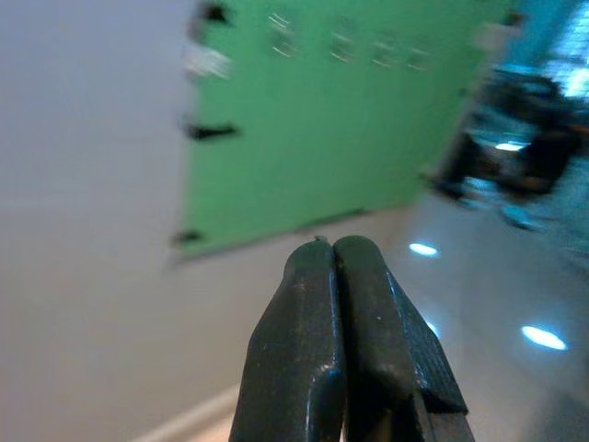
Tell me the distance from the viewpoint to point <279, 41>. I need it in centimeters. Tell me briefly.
Maybe 42.7 cm.

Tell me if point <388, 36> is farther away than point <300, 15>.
Yes.

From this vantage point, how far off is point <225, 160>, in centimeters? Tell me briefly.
Roughly 48.1 cm from the viewpoint.

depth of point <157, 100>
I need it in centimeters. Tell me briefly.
Close to 38.7 cm.

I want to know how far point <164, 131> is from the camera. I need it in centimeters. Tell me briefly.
Maybe 41.0 cm.

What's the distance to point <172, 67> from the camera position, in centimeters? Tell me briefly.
Estimated at 37.6 cm.

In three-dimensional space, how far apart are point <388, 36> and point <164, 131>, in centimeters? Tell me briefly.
33.9 cm or so.

